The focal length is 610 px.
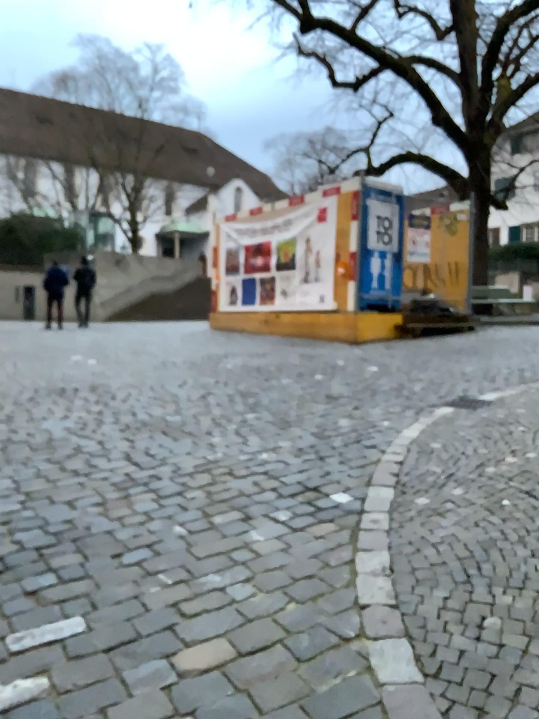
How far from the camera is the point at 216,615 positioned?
2.30 meters

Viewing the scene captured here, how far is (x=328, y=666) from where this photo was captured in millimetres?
2033

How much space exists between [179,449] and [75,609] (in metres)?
2.10

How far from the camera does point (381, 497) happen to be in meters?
3.47

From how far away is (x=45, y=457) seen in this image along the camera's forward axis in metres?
4.19

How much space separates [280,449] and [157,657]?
242cm

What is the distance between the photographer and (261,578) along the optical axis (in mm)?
2588

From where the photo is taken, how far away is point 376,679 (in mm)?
1969

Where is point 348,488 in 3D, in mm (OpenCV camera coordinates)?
(478, 821, 3623)

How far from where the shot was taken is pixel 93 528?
3055 mm

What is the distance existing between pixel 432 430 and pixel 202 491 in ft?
6.75

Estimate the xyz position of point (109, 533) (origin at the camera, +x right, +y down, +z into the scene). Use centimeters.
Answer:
(-79, 90, 299)

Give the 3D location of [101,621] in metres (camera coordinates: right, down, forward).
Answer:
(-0.62, 1.00, 2.25)

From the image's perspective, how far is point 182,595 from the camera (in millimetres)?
2432

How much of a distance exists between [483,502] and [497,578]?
811mm

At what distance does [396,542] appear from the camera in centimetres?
291

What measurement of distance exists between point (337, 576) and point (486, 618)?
632 millimetres
